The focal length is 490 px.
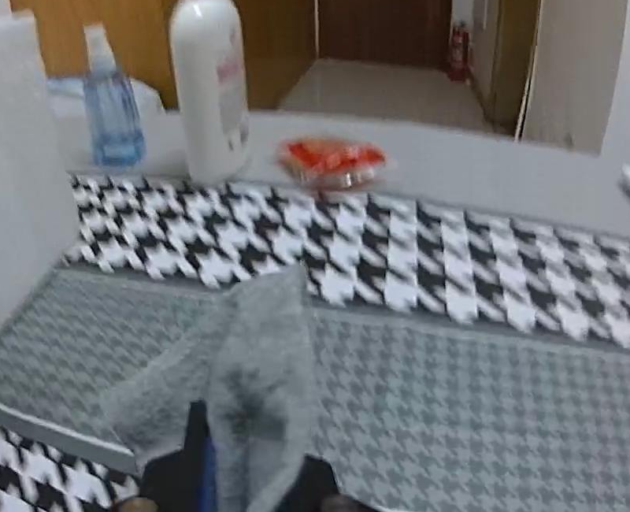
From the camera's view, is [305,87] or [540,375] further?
[305,87]

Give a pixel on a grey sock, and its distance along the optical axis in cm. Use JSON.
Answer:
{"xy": [252, 386], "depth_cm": 9.5}

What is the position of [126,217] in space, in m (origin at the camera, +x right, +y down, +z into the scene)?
(-0.137, -0.030, 0.334)

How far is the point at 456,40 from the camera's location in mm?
3268

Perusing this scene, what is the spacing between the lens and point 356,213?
0.339 m

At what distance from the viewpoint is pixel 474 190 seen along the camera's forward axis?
376 millimetres

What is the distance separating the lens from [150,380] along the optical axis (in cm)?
12.7

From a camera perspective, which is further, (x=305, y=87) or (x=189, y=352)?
(x=305, y=87)

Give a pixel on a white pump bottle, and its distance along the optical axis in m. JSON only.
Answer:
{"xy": [207, 85], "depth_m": 0.319}

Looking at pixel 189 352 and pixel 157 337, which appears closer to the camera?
pixel 189 352

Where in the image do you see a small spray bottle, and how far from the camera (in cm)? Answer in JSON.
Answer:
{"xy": [108, 110], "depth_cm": 37.8}

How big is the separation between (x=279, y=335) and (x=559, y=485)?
16.0 centimetres

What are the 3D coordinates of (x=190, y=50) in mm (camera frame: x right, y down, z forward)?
(-81, -143, 304)

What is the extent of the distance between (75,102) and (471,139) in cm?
123.1

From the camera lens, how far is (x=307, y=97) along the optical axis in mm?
2893

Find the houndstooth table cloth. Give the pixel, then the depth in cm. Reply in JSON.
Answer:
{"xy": [511, 386], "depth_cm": 21.8}

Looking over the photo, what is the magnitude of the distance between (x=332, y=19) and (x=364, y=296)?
3.740 metres

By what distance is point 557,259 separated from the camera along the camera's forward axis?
0.304 m

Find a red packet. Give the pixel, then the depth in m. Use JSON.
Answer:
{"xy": [335, 157], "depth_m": 0.357}

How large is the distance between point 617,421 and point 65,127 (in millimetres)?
584

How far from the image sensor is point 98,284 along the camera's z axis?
271mm

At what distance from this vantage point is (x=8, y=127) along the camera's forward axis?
0.219 m
